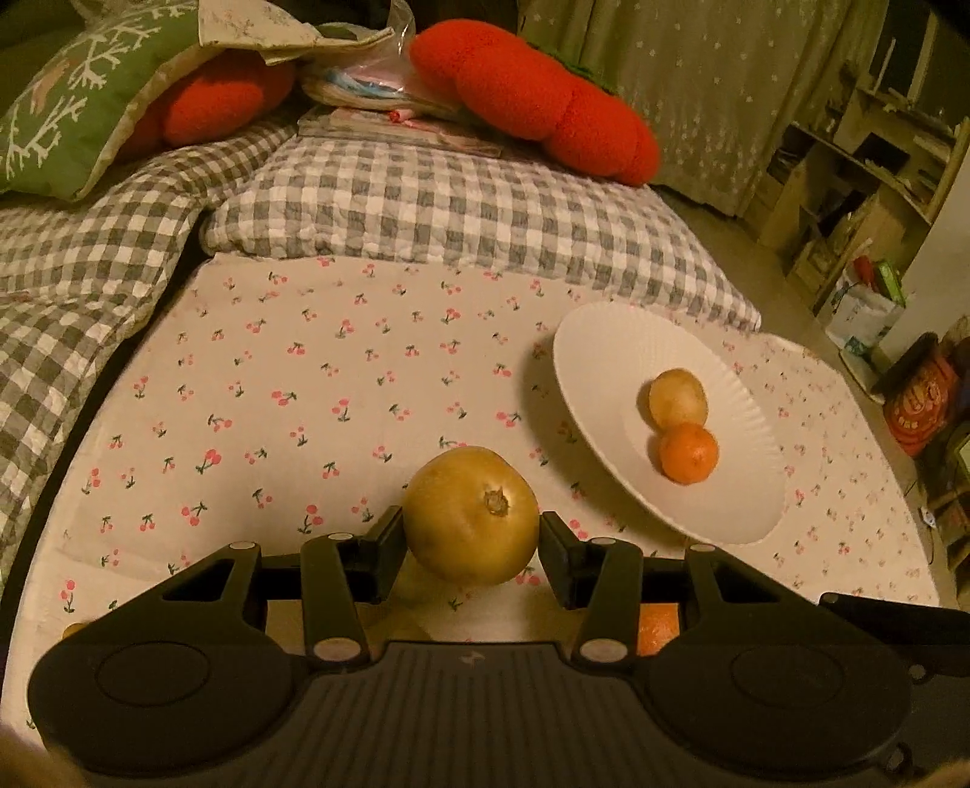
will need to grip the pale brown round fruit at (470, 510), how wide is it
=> 4.4 centimetres
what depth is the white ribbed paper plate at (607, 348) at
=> 31.9 centimetres
